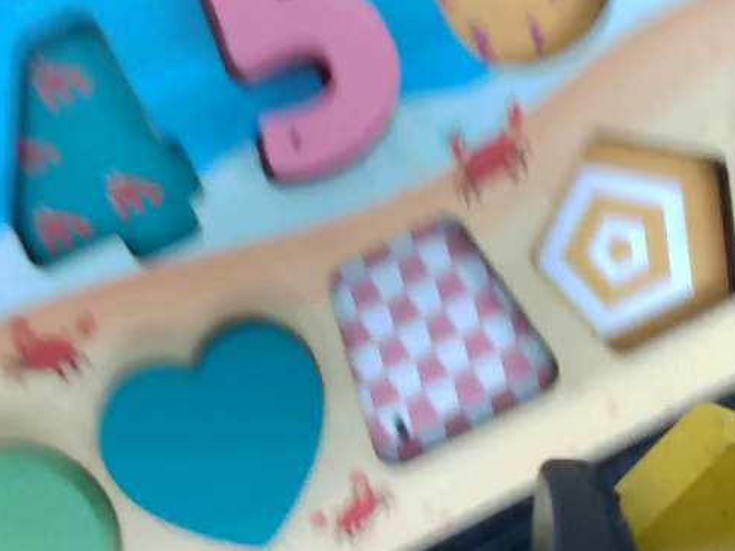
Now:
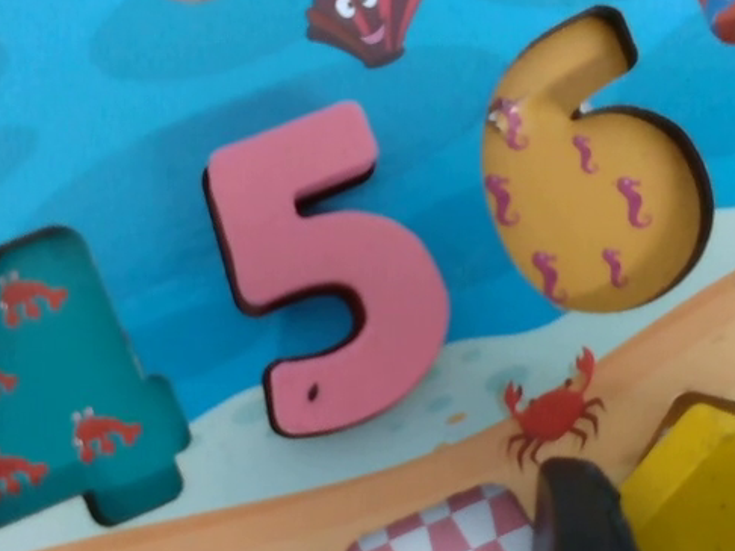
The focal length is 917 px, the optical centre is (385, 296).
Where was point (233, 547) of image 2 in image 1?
[244, 274]
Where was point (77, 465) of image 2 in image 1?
[114, 217]
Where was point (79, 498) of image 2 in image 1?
[119, 243]
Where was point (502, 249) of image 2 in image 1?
[443, 23]
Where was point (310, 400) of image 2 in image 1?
[295, 150]
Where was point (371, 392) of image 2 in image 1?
[342, 142]
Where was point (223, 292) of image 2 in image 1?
[217, 72]
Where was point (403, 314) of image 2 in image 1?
[363, 76]
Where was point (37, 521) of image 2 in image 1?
[87, 262]
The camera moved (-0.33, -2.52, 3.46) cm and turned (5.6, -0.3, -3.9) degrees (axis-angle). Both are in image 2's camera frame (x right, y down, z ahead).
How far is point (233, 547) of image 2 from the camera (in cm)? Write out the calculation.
Match in image 1: (244, 274)
Lens distortion: small
Corrected for the turn = (244, 274) rotated by (-5.6, 0.3, 3.9) degrees = (247, 354)
Shift in y = 354 - 547 = -193 px
Pixels from centre = 354 - 296 = 58 px
Depth = (focal length * move down - pixels from centre * move ahead) / shift = (917 * (-2.52) - 58 * 3.46) / (-193) = (-2310.84 - 200.68) / (-193) = -2511.52 / (-193) = 13.0 cm
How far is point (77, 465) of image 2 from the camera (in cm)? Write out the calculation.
Match in image 1: (114, 217)
Lens distortion: small
Corrected for the turn = (114, 217) rotated by (-5.6, 0.3, 3.9) degrees = (123, 289)
Shift in y = 289 - 465 = -176 px
Pixels from centre = 289 - 296 = -7 px
Depth = (focal length * move down - pixels from centre * move ahead) / shift = (917 * (-2.52) - (-7) * 3.46) / (-176) = (-2310.84 - (-24.22)) / (-176) = -2286.62 / (-176) = 13.0 cm
